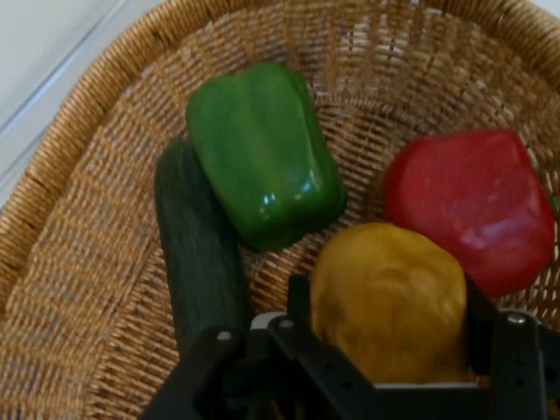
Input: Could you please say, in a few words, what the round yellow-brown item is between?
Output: The black gripper's jaws
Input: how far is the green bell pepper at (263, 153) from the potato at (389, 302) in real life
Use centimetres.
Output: 13.4 centimetres
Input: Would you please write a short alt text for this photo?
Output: Robot gripper over produce in a basket
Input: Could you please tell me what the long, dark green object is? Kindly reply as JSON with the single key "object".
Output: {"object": "cucumber"}
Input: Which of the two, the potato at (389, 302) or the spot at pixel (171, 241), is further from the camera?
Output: the spot at pixel (171, 241)
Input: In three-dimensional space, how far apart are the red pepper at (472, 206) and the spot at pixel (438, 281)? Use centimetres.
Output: 8.1 centimetres
